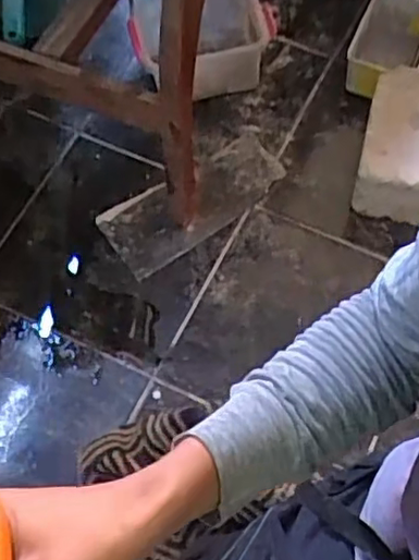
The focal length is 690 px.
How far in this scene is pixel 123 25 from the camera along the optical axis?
3.731 ft

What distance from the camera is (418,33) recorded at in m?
1.079

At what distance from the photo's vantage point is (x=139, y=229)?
1.017m

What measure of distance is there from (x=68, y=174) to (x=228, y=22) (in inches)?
12.88

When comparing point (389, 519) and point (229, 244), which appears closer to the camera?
point (389, 519)

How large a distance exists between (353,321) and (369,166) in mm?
497

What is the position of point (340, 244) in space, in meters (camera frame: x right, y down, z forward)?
(0.186, -0.050, 0.976)

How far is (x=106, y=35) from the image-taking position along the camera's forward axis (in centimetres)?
114.2

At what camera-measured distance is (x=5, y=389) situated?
0.933m

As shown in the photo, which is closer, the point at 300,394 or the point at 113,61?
the point at 300,394

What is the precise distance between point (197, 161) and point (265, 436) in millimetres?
701

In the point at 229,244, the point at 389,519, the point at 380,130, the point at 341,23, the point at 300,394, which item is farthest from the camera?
the point at 341,23

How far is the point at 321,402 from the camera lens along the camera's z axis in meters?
0.416

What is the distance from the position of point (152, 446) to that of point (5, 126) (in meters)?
0.550

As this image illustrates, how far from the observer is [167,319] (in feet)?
3.166

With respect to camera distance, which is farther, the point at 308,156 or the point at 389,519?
the point at 308,156

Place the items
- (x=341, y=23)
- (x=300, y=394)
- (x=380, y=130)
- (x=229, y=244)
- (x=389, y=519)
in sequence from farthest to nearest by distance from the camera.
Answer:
(x=341, y=23), (x=229, y=244), (x=380, y=130), (x=389, y=519), (x=300, y=394)

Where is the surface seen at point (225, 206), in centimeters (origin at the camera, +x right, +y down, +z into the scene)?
(2.5, -10.5, 101.1)

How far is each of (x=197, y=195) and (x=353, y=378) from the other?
24.07 inches

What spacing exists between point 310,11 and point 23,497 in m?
0.971

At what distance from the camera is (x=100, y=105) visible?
2.881ft

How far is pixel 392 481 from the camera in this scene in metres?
0.559

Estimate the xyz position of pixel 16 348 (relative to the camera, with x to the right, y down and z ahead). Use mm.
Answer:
(-265, 95, 966)
